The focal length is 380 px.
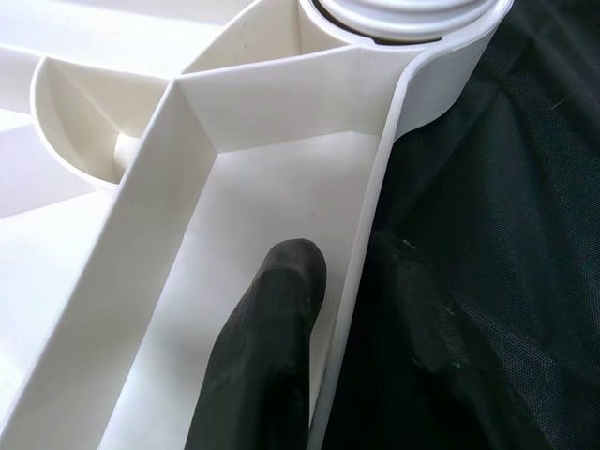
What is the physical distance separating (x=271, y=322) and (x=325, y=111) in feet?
0.290

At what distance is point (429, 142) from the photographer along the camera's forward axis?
0.132 m

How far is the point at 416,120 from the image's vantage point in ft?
0.400

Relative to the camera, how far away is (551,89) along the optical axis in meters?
0.140

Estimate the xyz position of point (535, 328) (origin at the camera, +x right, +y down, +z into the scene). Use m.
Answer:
(0.065, 0.029, 0.105)

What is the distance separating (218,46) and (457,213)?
0.315 feet

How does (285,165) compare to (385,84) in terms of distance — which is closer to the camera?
(385,84)

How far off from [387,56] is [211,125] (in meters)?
0.066

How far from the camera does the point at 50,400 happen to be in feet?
0.291

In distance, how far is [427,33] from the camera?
0.324 feet

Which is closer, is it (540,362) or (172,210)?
(540,362)

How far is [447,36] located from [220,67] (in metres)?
0.072

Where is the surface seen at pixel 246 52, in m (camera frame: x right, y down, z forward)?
(-0.020, -0.059, 0.126)

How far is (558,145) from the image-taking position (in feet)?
0.432

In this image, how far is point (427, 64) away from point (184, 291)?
99 mm

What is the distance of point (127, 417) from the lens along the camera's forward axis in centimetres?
11.0

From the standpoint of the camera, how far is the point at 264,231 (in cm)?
12.8

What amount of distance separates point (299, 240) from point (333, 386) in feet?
0.137

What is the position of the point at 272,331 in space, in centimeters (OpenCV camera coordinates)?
(-0.5, 1.7, 6.0)

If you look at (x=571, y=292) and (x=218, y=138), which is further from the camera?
(x=218, y=138)

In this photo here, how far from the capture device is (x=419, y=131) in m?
0.135
